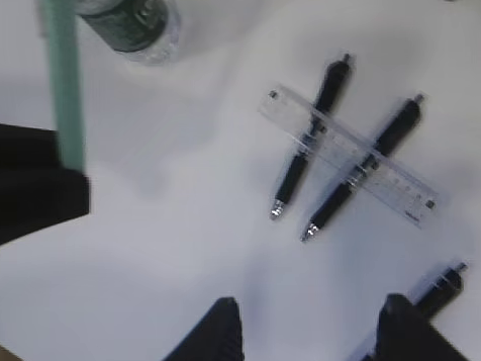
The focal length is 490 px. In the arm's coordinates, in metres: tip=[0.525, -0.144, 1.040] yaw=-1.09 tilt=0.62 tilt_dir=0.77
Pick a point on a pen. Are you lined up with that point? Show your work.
Pen: at (448, 286)
Spot straight below the gripper: (365, 294)
Error right in the picture ≈ 0.058 m
Error up in the picture ≈ 0.006 m
Picture right, in the arm's axes = (cos(yaw), sin(yaw)) = (cos(-1.09), sin(-1.09)) = (0.462, -0.887)
Picture up, in the arm's axes = (-sin(yaw), cos(yaw)) = (0.887, 0.462)
Move = error right × picture right + error up × picture up = 0.058 × (0.462, -0.887) + 0.006 × (0.887, 0.462) = (0.032, -0.049) m
Goal = tip + move = (0.525, -0.144) + (0.032, -0.049) = (0.557, -0.193) m
Distance to move = √(0.032² + (-0.049)²) = 0.059 m
Lined up (within 0.02 m)? 0.059 ≥ 0.02, so no
